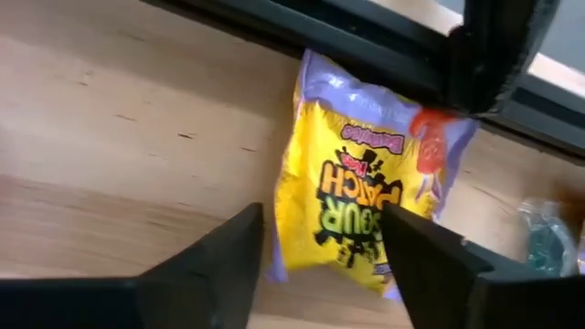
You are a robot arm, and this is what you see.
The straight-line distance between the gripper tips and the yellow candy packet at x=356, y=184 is 1.8 centimeters.
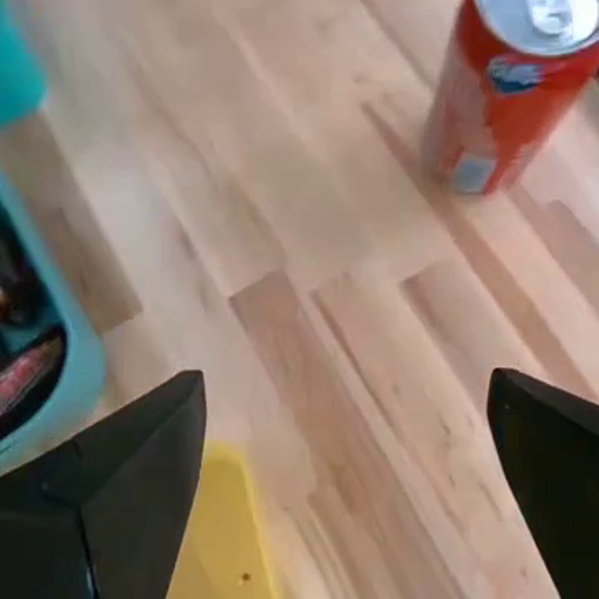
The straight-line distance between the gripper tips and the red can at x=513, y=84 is 17.6 centimeters.
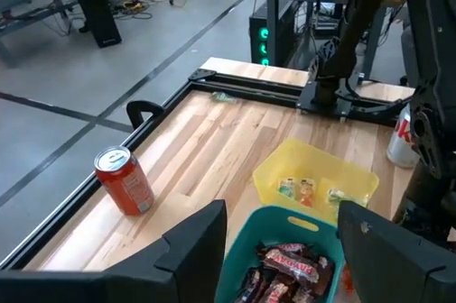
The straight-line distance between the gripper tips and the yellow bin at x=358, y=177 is 43.5 centimeters.
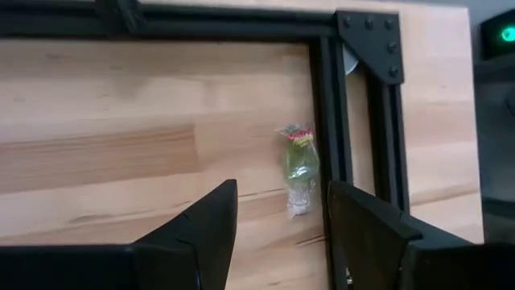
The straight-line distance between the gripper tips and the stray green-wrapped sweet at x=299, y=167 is 11.3 centimeters.
